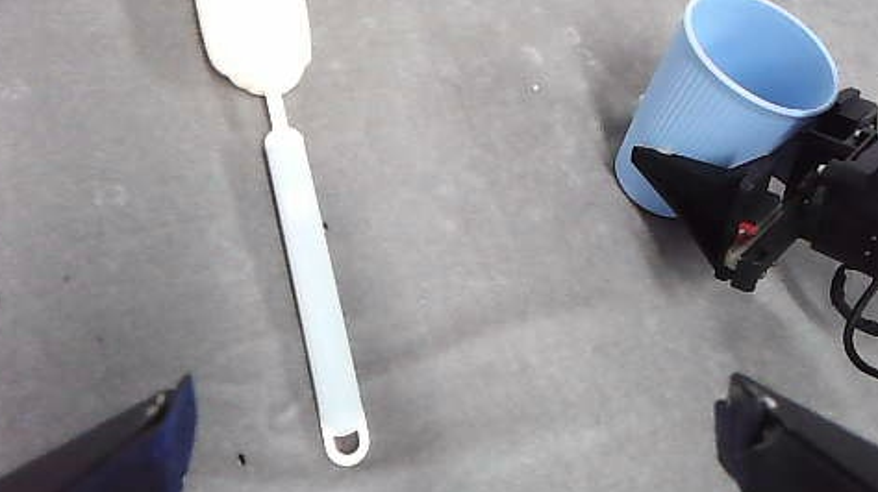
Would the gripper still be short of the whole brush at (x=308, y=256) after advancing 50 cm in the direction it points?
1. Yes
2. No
2

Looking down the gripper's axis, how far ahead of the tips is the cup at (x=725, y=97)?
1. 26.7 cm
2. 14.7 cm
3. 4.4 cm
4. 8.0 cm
1

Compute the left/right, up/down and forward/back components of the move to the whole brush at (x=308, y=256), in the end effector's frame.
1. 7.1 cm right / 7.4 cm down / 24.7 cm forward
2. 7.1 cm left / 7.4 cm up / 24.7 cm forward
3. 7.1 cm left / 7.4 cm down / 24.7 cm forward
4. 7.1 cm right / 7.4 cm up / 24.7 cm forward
3

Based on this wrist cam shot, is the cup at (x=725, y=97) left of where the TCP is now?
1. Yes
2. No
2

